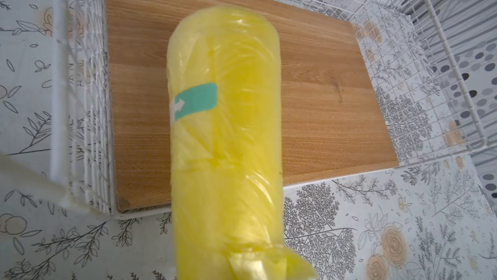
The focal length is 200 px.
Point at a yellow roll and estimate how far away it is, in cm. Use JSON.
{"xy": [224, 143], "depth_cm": 7.1}
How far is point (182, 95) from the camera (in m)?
0.080
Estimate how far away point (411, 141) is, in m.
0.277
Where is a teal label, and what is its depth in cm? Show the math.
Location: (195, 101)
Edges: (170, 109), (217, 92)
Apparent span = sqrt((217 - 170)^2 + (109 - 92)^2) = 50 px
Actual span: about 2.1 cm
Depth = focal length * actual span / apparent span = 200 * 2.1 / 50 = 8.4 cm
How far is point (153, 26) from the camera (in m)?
0.154
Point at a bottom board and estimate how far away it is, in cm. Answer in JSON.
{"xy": [324, 98], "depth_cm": 21.0}
